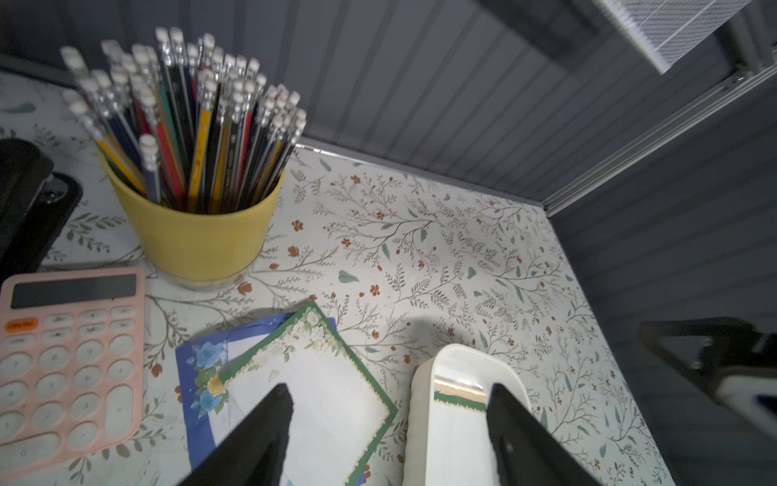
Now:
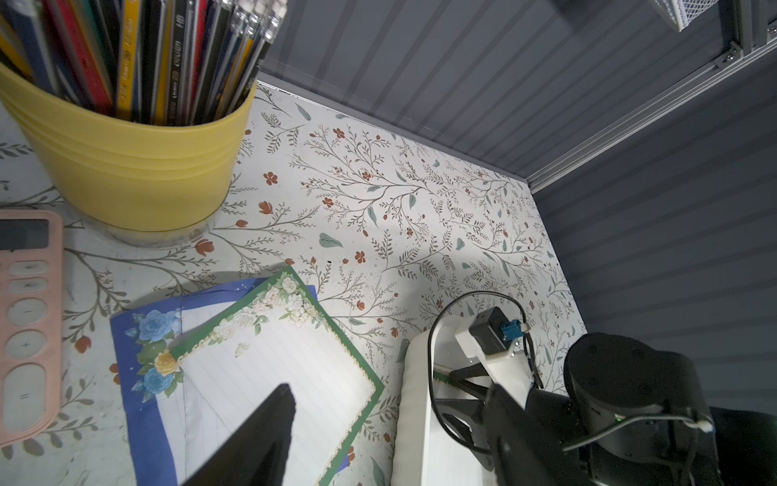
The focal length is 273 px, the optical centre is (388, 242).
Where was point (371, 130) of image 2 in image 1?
[384, 173]
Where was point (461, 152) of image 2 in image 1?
[472, 183]
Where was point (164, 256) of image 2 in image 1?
[214, 297]
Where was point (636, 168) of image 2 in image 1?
[654, 188]
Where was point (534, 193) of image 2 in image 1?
[551, 217]
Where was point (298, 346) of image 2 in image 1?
[320, 372]
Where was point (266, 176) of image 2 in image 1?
[294, 224]
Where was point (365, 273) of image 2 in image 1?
[379, 305]
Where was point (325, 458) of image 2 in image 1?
[344, 473]
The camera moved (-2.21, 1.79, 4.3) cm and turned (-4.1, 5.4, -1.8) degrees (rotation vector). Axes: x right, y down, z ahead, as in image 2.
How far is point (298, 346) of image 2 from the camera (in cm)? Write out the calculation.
Same point in image 1: (320, 372)
Lens distortion: small, but non-square pixels can throw off triangulation
Depth ~ 26.7 cm
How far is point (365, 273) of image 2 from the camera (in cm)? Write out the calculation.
Same point in image 1: (379, 305)
Lens distortion: small
With the camera's turn undone = (379, 305) rotated by (4.1, -5.4, 1.8) degrees = (352, 284)
Parallax in x = 352 - 365 = -13 px
Pixels from centre = 352 - 388 = -36 px
Depth = (focal length * move right - pixels from centre * move ahead) / parallax = (273 * (-2.21) - (-36) * 4.3) / (-13) = (-603.33 - (-154.8)) / (-13) = -448.53 / (-13) = 34.5 cm
